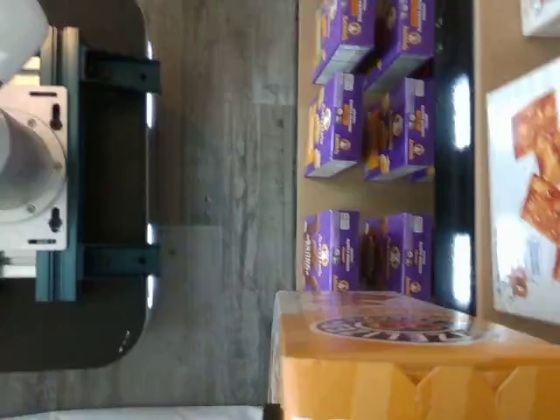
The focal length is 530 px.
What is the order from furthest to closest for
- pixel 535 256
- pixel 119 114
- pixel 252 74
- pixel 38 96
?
pixel 252 74 → pixel 119 114 → pixel 38 96 → pixel 535 256

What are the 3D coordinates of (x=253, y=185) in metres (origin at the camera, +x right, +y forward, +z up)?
(-0.069, 1.053, 0.069)

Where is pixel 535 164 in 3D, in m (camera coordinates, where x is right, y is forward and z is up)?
(0.141, 0.301, 0.031)

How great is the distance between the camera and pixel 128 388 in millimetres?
986

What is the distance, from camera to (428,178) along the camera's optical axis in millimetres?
986

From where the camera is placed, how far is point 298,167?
100.2cm

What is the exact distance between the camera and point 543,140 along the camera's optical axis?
29.5 centimetres

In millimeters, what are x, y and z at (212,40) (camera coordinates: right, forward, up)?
(-151, 1060, 357)

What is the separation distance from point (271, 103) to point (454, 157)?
0.73 metres

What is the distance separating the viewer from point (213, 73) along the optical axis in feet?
3.46

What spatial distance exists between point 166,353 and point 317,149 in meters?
0.48

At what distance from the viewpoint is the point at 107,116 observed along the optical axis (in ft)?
2.27

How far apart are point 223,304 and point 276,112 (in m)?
0.40

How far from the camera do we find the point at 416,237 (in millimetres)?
813

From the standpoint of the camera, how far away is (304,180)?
39.33 inches

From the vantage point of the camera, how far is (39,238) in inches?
23.77

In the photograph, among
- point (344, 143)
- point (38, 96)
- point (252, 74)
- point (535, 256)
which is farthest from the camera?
point (252, 74)

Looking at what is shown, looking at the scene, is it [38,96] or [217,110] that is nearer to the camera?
[38,96]

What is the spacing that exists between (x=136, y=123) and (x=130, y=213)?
11.9cm

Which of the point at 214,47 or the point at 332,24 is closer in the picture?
the point at 332,24

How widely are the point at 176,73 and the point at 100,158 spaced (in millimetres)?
413

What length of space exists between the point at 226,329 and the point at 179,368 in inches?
4.40

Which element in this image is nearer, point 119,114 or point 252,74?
point 119,114
